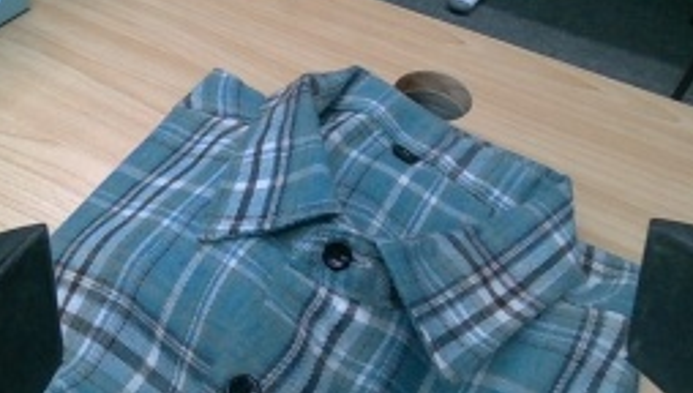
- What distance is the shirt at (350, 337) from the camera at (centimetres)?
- 22 cm
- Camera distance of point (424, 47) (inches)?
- 17 in
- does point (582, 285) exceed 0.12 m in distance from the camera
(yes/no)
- yes
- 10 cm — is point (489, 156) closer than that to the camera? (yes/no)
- no
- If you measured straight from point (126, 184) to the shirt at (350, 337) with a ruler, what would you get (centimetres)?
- 12 cm
